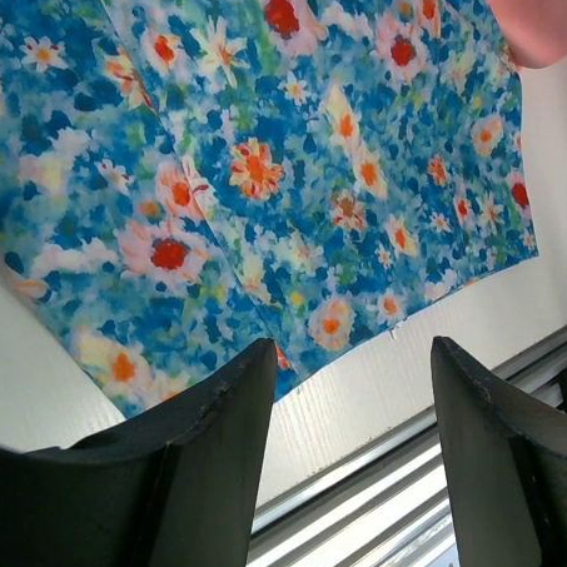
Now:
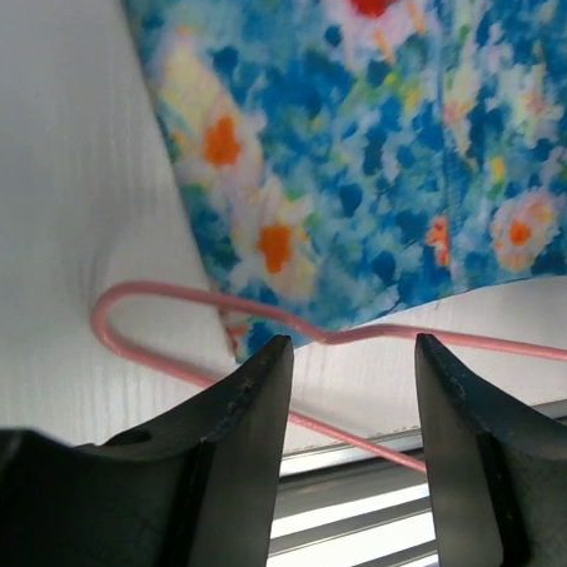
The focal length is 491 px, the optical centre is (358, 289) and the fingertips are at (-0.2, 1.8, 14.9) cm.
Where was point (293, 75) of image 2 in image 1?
[148, 315]
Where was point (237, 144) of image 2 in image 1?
[131, 364]
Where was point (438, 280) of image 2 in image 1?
[287, 377]
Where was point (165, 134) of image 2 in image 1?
[92, 377]
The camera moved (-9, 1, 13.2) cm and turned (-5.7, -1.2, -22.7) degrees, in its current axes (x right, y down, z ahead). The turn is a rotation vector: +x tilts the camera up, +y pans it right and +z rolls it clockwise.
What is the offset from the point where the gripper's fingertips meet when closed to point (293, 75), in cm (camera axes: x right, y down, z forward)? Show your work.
Same point in image 1: (148, 315)
Lens distortion: small
Without the rotation = (148, 315) rotated by (5.7, 1.2, 22.7) degrees = (174, 186)
Shift in x = 174 - 293 = -119 px
Pixels from centre = 174 - 358 = -184 px
Depth = (focal length * move right - pixels from centre * move ahead) / shift = (491 * (-9) - (-184) * 13.2) / (-119) = (-4419 - (-2428.8)) / (-119) = -1990.2 / (-119) = 16.7 cm
Right of the camera = (x - centre x) * depth / focal length = (293 - 358) * 16.7 / 491 = -2.2 cm
Down from the camera = (y - centre y) * depth / focal length = (75 - 289) * 16.7 / 491 = -7.3 cm
Offset = (right, down, depth) - fingertips = (-2.2, -7.3, 16.7) - (-0.2, 1.8, 14.9) = (-2.0, -9.1, 1.8) cm
Is that point where the fingertips would close? no
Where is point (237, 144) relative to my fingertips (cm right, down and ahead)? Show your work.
Same point in image 1: (131, 364)
Lens distortion: small
Without the rotation = (131, 364) rotated by (5.7, 1.2, 22.7) degrees = (142, 225)
Shift in x = 142 - 237 = -95 px
Pixels from centre = 142 - 358 = -216 px
Depth = (focal length * move right - pixels from centre * move ahead) / shift = (491 * (-9) - (-216) * 13.2) / (-95) = (-4419 - (-2851.2)) / (-95) = -1567.8 / (-95) = 16.5 cm
Right of the camera = (x - centre x) * depth / focal length = (237 - 358) * 16.5 / 491 = -4.1 cm
Down from the camera = (y - centre y) * depth / focal length = (144 - 289) * 16.5 / 491 = -4.9 cm
Offset = (right, down, depth) - fingertips = (-4.1, -4.9, 16.5) - (-0.2, 1.8, 14.9) = (-3.9, -6.7, 1.6) cm
Is that point where the fingertips would close? no
